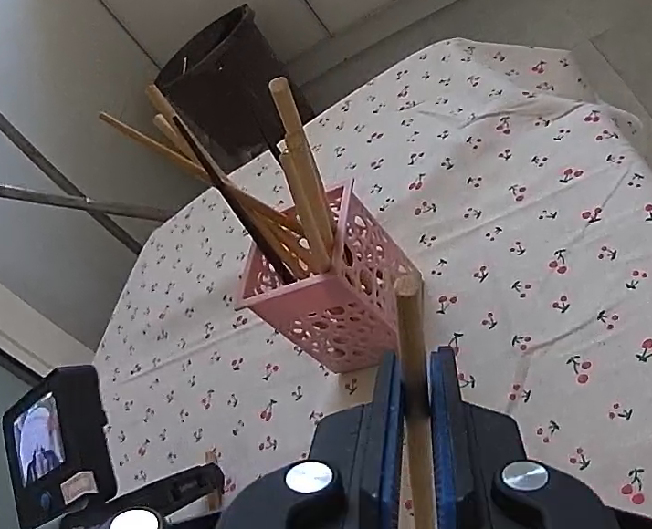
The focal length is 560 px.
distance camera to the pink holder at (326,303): 0.322 metres
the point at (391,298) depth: 0.349 metres
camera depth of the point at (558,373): 0.292 metres
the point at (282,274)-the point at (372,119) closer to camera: The point at (282,274)
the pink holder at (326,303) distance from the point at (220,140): 0.908 metres
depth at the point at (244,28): 1.025 metres
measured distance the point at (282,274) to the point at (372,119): 0.257 metres
